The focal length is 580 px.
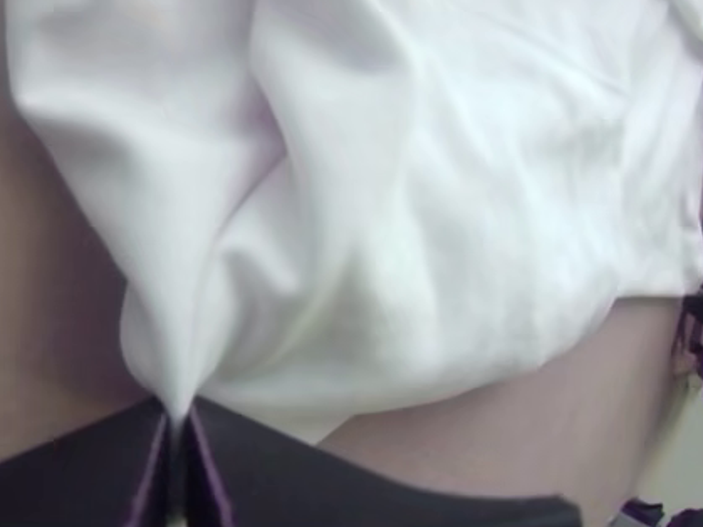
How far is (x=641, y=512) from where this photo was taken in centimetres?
59.9

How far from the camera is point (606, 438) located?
436 mm

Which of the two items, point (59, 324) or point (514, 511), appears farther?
point (59, 324)

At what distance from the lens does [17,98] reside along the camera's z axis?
9.3 cm

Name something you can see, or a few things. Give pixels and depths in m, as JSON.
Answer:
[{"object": "t-shirt", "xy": [448, 166], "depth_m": 0.180}]

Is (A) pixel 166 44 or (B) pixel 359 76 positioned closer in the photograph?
(A) pixel 166 44

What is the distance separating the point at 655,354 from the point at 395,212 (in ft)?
1.443

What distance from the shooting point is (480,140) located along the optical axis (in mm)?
193

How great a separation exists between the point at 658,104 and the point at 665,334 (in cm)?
24.7

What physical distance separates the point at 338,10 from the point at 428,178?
0.057m

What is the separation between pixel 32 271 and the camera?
108mm

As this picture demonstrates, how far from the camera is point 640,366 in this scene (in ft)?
1.485

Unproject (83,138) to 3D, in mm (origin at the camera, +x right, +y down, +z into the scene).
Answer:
(-49, -24, 98)

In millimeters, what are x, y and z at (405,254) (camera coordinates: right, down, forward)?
(15, -3, 164)

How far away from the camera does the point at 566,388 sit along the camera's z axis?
0.327 metres

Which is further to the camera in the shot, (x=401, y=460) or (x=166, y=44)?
(x=401, y=460)

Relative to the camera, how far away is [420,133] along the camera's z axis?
17.1 cm

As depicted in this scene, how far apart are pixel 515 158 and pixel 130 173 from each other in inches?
5.94
